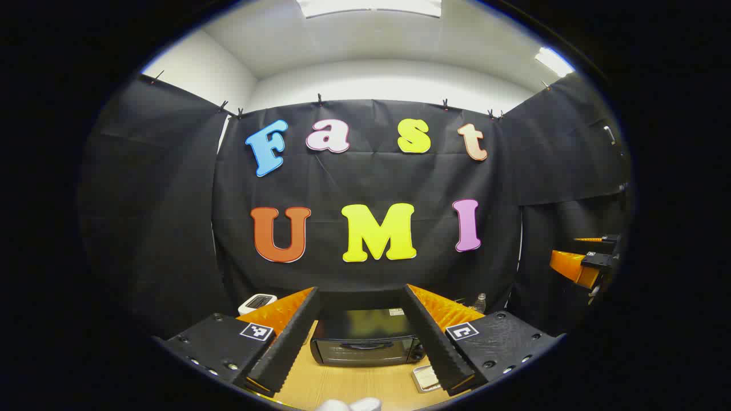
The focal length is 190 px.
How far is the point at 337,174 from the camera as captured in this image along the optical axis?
0.794m

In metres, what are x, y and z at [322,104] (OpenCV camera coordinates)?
(-0.223, -0.653, 0.821)

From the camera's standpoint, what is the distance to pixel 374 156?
31.60 inches

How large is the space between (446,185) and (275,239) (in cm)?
83.2

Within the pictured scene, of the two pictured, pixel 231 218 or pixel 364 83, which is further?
pixel 364 83

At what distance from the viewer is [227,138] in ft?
2.462

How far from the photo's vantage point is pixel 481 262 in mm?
756

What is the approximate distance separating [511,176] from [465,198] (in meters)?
0.373

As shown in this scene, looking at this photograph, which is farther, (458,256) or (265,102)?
(265,102)

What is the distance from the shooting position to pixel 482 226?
0.776 metres

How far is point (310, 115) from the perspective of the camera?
0.815 metres

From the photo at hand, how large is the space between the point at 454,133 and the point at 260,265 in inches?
48.57

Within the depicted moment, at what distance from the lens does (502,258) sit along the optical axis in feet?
2.482

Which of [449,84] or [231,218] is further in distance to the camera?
[449,84]

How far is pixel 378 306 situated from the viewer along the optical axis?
2.298 feet

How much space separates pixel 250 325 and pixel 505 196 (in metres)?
1.123

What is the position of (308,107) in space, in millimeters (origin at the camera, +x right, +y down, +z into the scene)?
(-299, -638, 818)

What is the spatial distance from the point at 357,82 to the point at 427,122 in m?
0.562

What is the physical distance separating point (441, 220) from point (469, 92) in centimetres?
106.0

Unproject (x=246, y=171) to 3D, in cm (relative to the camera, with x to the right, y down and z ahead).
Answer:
(-59.4, -22.1, 77.7)

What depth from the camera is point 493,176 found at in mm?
788
